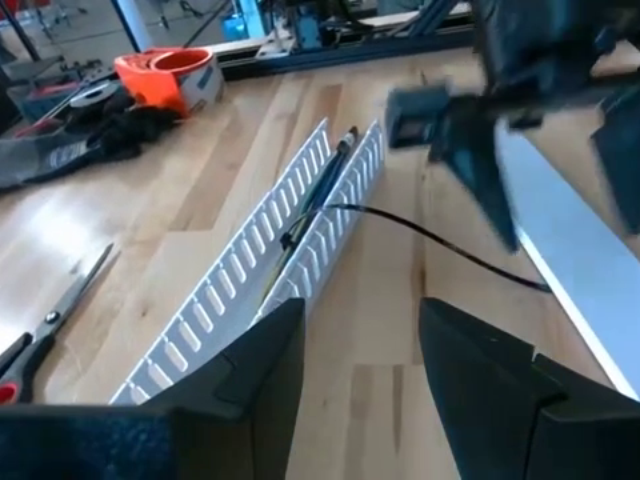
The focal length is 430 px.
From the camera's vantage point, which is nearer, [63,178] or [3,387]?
[3,387]

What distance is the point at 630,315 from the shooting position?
234mm

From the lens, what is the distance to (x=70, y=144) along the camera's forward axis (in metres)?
0.520

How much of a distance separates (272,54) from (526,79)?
437 millimetres

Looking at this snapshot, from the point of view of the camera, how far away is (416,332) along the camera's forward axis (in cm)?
25.3

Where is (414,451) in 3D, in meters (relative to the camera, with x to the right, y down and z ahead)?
(0.045, 0.101, 0.205)

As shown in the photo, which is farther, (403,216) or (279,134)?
(279,134)

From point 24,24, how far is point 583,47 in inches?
197.71

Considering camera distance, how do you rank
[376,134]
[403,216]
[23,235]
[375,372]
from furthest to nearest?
[23,235]
[376,134]
[403,216]
[375,372]

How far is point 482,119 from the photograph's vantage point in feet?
0.766

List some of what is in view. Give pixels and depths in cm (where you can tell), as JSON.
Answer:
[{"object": "cables", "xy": [322, 187]}, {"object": "thin black ziptie", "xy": [452, 247], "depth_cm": 29.8}, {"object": "duct", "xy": [251, 254], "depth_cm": 29.7}]

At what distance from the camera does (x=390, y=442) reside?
0.210 meters

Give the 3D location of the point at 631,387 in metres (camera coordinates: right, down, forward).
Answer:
(0.151, 0.071, 0.206)

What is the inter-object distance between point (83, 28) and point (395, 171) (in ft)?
17.286

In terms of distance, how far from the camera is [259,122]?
505 millimetres

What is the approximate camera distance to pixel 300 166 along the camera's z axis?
34.8cm

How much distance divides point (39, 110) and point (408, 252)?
2904mm

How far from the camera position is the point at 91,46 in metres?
3.948
